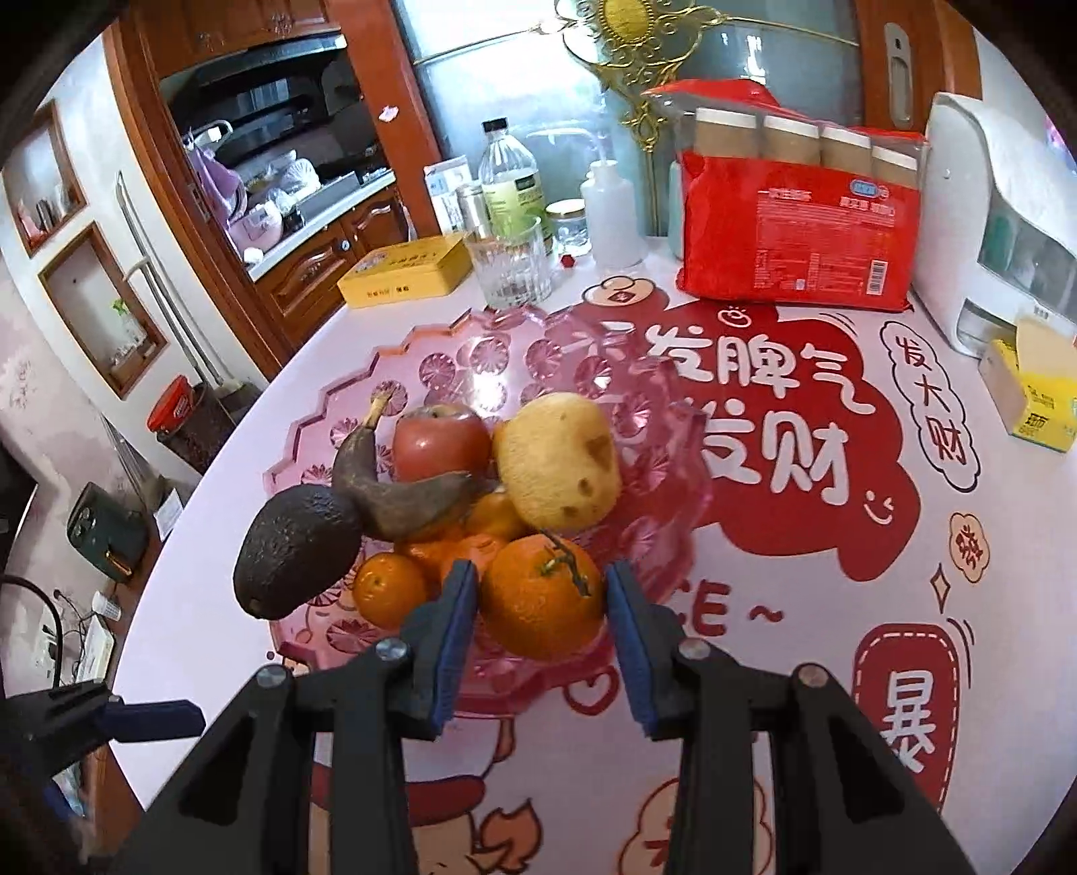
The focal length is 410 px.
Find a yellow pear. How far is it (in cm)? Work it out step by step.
Location: (555, 453)
Endpoints: (538, 398), (578, 531)
Size in the image = sqrt((578 - 538)^2 + (531 - 398)^2) = 139 px
Physical size ≈ 6.8 cm
Depth = focal length * physical size / size in the image = 410 * 6.8 / 139 = 20.1 cm
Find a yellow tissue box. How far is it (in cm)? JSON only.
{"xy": [431, 265], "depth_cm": 44.9}
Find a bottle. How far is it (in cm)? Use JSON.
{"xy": [618, 247], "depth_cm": 42.4}
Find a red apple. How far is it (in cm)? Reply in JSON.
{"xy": [435, 439], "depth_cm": 24.6}
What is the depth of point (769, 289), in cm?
33.4
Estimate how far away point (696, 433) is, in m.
0.193
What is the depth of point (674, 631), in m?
0.087
